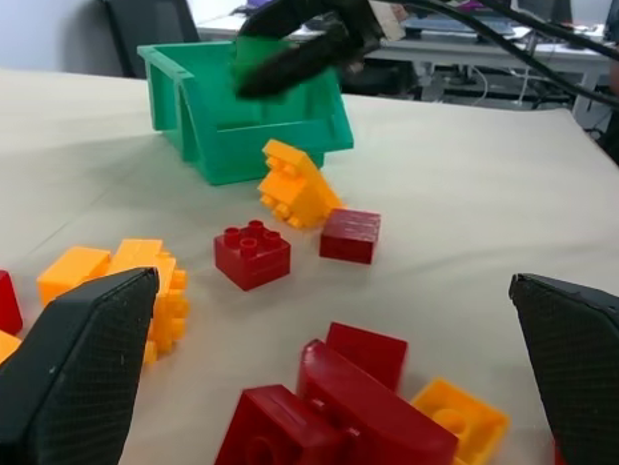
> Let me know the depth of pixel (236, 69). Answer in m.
Around 0.358 meters.
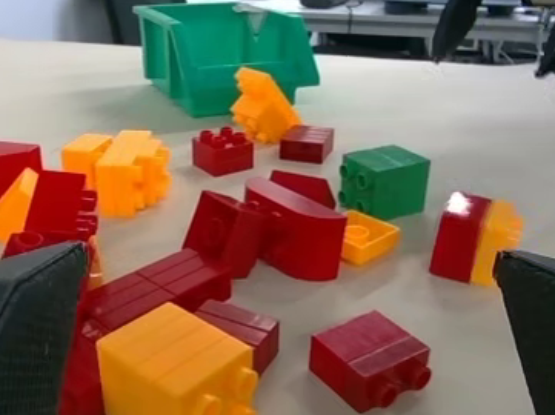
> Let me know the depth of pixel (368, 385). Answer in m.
Around 0.196 meters.
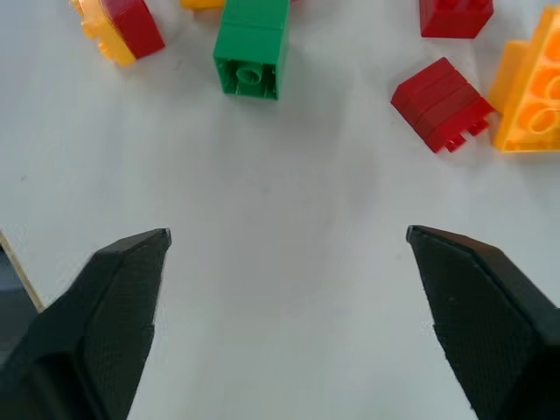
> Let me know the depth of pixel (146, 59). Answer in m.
Around 0.200 meters.
